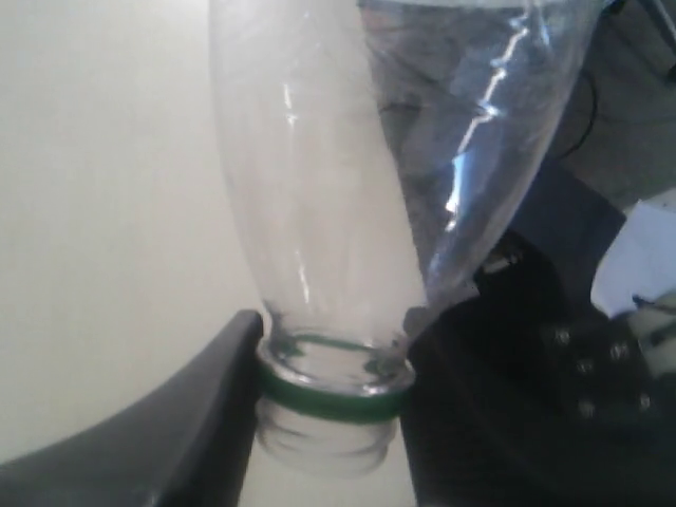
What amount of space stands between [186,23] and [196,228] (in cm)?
24.1

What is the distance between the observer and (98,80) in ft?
1.59

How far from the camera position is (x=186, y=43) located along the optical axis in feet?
1.69

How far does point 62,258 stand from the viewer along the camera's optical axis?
392mm

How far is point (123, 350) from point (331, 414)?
11.90 inches

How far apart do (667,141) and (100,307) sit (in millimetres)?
1272

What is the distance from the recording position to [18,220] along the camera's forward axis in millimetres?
406

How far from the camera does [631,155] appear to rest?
3.860ft

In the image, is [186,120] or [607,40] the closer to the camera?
[186,120]

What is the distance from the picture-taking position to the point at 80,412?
34.1cm

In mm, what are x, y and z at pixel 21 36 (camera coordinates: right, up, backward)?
(-304, 187, -507)

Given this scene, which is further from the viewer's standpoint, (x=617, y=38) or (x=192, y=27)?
(x=617, y=38)

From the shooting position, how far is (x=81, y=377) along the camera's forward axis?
13.87 inches

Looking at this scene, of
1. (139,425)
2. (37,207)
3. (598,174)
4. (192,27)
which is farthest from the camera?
(598,174)

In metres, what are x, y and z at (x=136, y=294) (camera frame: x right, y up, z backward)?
(-0.146, -0.047, -0.383)

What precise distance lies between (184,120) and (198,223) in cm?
10.9

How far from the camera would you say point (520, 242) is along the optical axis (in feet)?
1.47

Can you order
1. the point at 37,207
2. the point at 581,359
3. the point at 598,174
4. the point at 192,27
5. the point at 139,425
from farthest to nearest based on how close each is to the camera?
the point at 598,174 > the point at 192,27 > the point at 37,207 > the point at 581,359 > the point at 139,425

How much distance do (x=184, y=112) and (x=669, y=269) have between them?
0.44m

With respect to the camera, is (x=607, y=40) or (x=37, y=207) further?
(x=607, y=40)

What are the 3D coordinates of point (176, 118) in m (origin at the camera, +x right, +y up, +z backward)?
(-0.142, 0.100, -0.468)

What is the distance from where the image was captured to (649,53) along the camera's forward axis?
1341 mm

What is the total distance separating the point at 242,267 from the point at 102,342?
109 millimetres
